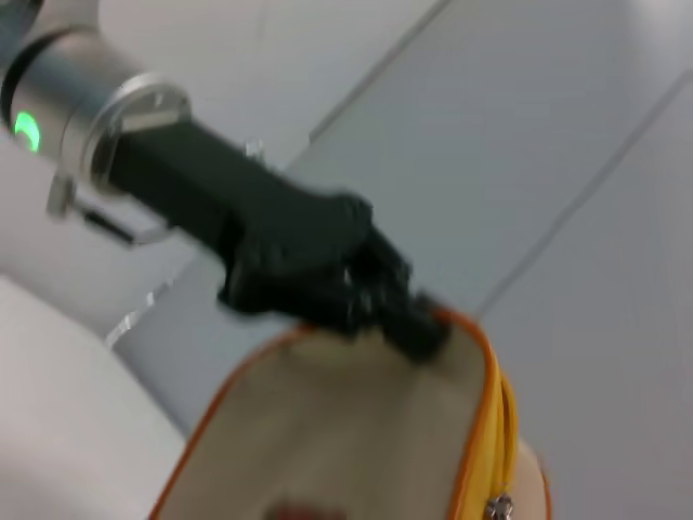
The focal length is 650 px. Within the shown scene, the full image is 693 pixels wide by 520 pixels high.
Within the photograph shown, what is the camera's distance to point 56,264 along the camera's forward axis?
77.1 cm

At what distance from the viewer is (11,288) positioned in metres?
0.727

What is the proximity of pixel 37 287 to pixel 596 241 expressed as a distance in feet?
2.036

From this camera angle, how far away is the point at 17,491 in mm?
398

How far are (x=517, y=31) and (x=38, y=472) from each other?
739 mm

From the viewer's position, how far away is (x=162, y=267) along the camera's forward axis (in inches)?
33.76

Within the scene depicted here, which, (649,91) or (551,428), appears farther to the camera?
(649,91)

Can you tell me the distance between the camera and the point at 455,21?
0.921 m

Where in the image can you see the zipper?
[498,505]

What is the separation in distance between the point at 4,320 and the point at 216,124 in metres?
0.331

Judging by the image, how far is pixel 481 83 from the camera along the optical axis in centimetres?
83.1

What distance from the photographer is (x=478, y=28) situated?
0.893 m

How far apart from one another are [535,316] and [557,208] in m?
0.126

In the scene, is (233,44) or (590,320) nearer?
(590,320)

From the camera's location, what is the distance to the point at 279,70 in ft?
2.712

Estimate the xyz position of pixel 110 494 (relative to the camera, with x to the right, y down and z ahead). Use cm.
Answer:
(-18.0, 17.3, 49.1)

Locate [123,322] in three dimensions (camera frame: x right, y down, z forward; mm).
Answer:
(-295, 78, 847)
